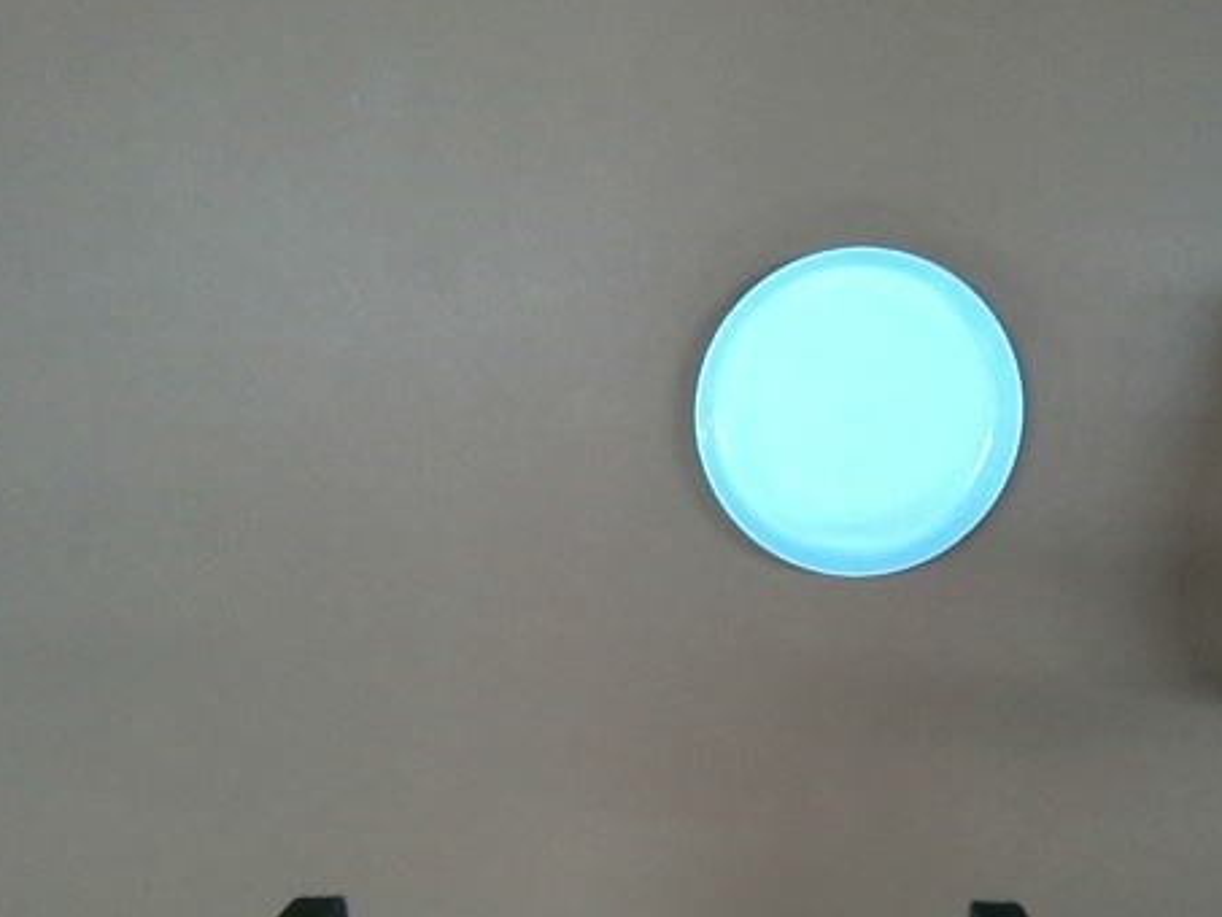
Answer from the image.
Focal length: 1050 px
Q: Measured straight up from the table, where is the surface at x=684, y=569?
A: Measured up from the table, the surface at x=684, y=569 is at 0.0 cm.
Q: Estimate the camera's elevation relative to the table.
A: The camera is 62.2 cm above the table.
